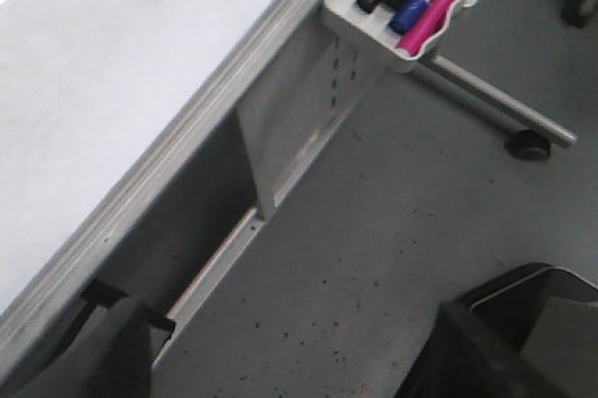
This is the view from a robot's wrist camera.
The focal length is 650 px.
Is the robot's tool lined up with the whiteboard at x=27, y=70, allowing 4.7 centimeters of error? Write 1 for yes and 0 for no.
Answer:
0
